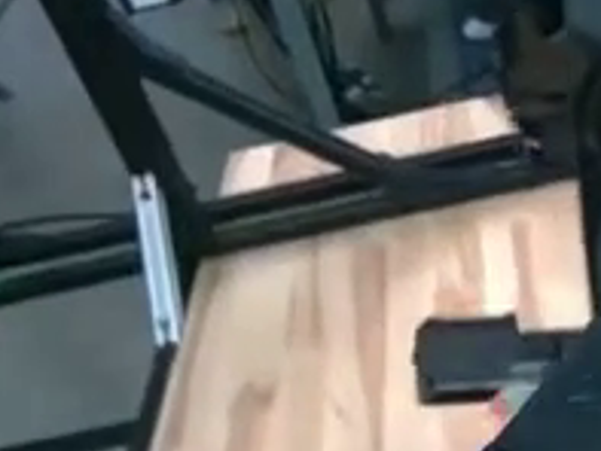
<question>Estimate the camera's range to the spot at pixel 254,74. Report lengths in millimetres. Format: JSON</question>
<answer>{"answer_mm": 2639}</answer>
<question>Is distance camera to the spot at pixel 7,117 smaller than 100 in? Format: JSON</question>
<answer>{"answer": false}</answer>
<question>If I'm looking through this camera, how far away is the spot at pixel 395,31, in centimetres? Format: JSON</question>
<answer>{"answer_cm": 290.6}</answer>
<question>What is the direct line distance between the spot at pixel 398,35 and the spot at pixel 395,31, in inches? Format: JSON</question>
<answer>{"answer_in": 1.2}</answer>
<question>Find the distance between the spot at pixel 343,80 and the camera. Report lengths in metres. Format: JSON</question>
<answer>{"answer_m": 2.152}</answer>
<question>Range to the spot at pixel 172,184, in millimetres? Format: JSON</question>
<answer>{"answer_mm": 962}</answer>
